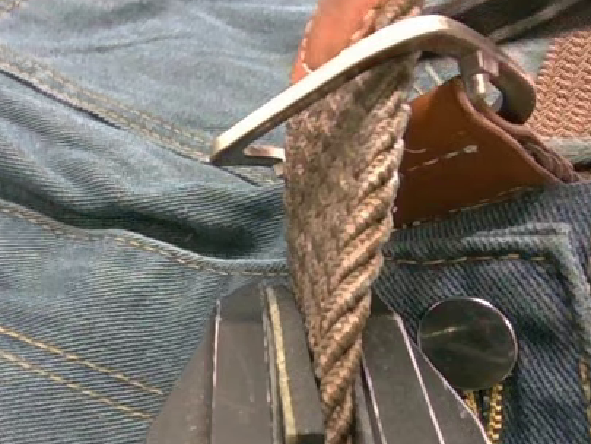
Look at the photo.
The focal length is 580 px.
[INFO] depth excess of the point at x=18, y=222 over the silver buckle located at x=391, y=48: 48 mm
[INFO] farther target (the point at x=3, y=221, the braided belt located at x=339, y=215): the point at x=3, y=221
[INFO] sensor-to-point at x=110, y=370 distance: 94 mm
